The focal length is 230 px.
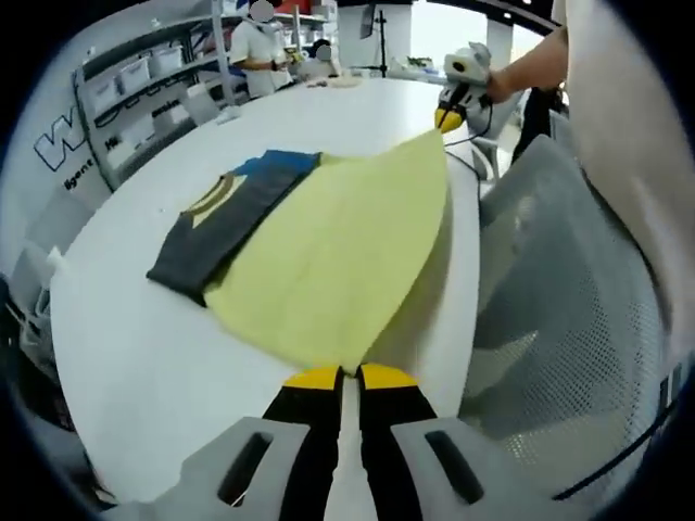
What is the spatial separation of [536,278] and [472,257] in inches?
4.06

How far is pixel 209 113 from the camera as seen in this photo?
4.779ft

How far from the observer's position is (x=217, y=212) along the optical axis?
332 millimetres

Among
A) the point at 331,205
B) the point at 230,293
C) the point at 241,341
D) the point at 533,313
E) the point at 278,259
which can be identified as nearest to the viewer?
the point at 533,313

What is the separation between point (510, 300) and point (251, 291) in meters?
0.28

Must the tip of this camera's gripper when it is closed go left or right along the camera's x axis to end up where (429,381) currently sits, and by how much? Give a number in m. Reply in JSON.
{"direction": "right", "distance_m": 0.073}

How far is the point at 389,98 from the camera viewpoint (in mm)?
847

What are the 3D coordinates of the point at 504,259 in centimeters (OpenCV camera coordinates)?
(18.6, 0.0, 23.9)

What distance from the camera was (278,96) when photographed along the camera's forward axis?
41.47 inches

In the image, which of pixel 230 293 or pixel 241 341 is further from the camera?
pixel 230 293

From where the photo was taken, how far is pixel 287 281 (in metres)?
0.25

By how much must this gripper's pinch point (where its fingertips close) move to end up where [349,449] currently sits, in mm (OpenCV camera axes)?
(0, 107, 19)

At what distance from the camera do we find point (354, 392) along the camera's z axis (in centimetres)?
17.7

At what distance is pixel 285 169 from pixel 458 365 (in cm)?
41.4

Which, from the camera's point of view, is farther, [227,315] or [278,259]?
[278,259]

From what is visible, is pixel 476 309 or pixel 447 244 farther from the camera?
pixel 447 244

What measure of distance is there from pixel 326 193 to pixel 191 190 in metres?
0.32

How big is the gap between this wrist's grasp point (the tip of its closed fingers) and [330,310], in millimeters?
101

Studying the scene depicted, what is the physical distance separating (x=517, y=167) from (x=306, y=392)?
0.38m

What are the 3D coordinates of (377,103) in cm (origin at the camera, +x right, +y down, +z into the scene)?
(10.0, -62.1, 76.1)

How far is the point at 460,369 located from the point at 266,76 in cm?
172.2

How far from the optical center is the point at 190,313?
0.22 meters

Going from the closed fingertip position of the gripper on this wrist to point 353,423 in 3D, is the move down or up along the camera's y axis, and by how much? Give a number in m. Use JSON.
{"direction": "down", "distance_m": 0.087}

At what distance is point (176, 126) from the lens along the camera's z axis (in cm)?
140.9

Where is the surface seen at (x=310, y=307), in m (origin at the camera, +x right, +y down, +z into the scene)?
(-0.043, 0.048, 0.227)

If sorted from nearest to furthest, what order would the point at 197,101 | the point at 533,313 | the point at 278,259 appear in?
1. the point at 533,313
2. the point at 278,259
3. the point at 197,101

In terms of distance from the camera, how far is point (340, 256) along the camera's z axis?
0.26 m
